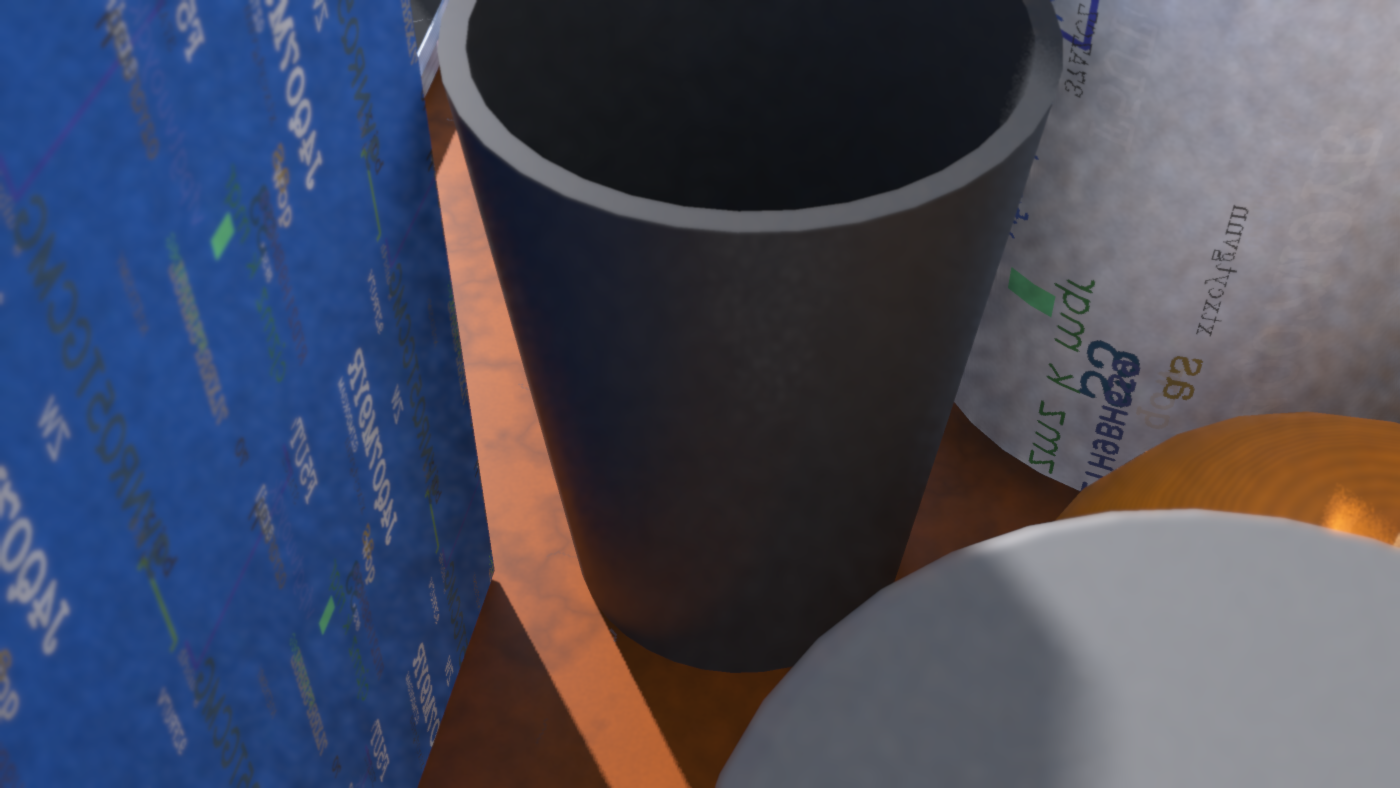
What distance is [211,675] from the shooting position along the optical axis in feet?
0.487

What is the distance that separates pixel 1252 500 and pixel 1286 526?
7.5cm

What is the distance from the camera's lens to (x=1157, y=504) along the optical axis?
173mm

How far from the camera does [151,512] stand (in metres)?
0.132

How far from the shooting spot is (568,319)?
182mm

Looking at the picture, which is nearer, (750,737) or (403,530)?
(750,737)

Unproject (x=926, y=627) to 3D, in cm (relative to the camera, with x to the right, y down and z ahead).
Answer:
(1.2, 1.3, 9.1)

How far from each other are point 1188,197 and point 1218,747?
5.10 inches

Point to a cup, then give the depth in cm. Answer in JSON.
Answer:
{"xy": [752, 334], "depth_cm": 17.3}

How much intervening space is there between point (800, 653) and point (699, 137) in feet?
0.234

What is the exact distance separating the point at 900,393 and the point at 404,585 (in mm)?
63

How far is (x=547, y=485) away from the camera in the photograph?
256mm

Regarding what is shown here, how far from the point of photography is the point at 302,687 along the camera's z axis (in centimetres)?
17.2

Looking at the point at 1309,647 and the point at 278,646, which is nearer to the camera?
the point at 1309,647

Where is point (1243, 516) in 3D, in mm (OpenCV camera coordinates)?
(31, 7, 98)

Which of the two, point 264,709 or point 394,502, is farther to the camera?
point 394,502

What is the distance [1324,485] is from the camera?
168mm

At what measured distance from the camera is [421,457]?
0.201m
